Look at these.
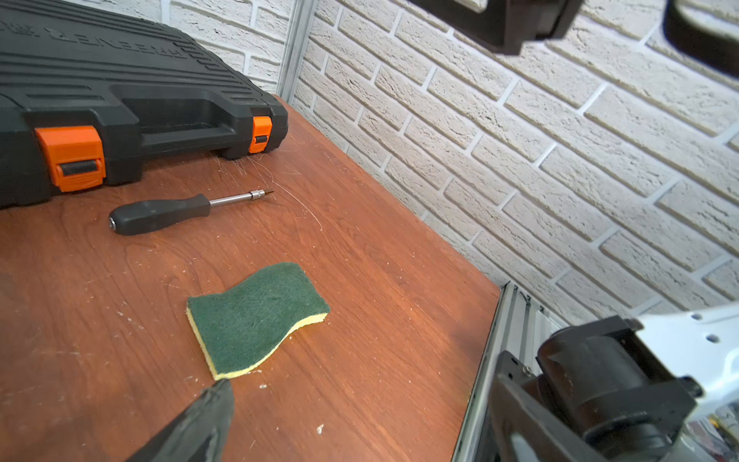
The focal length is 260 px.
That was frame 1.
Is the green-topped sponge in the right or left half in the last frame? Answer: left
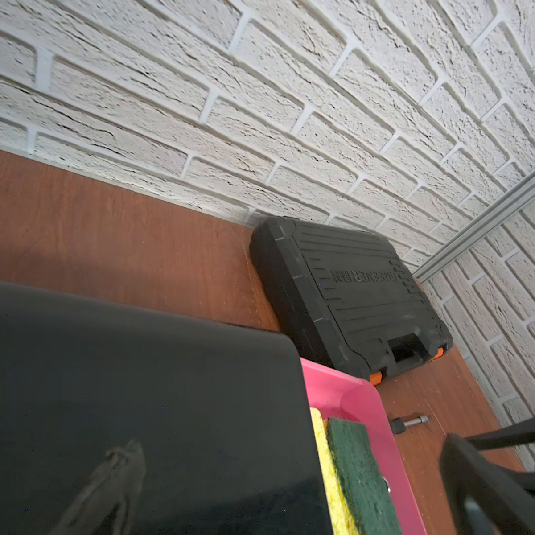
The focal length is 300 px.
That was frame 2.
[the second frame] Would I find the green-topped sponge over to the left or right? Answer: right
